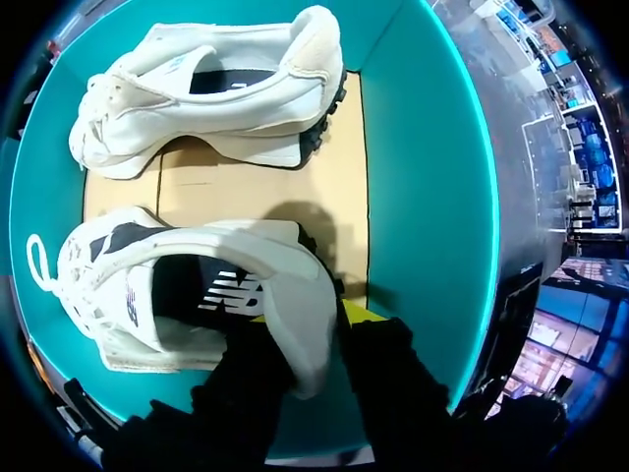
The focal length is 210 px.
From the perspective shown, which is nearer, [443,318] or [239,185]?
[443,318]

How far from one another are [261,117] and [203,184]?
99 mm

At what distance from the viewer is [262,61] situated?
124 millimetres

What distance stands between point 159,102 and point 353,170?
0.171m

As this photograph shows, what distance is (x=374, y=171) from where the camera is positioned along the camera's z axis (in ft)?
0.599

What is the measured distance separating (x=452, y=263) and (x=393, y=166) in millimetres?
89

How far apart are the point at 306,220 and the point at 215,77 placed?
155 mm

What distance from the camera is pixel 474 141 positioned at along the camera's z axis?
7.2cm

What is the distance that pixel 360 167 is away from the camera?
0.197 metres

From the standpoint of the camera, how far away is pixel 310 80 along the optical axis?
0.289ft

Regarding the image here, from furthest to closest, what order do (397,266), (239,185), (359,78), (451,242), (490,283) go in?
1. (359,78)
2. (239,185)
3. (397,266)
4. (451,242)
5. (490,283)

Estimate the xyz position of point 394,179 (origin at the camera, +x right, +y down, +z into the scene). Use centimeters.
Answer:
(5.8, -3.6, 15.1)

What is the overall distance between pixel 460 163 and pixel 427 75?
0.213 ft

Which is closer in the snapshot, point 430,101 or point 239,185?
point 430,101

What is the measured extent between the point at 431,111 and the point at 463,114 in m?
0.027

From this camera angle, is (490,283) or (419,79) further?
(419,79)

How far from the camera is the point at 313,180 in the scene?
188mm

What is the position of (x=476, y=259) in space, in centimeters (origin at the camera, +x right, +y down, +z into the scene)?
(7.3, 1.5, 7.6)

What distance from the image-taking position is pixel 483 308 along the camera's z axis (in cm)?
6.8

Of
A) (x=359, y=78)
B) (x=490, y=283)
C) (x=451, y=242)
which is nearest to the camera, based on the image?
(x=490, y=283)

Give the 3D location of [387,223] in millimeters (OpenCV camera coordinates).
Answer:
(56, -2, 164)

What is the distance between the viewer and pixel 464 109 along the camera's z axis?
73 millimetres

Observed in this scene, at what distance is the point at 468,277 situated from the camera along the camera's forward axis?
80 mm
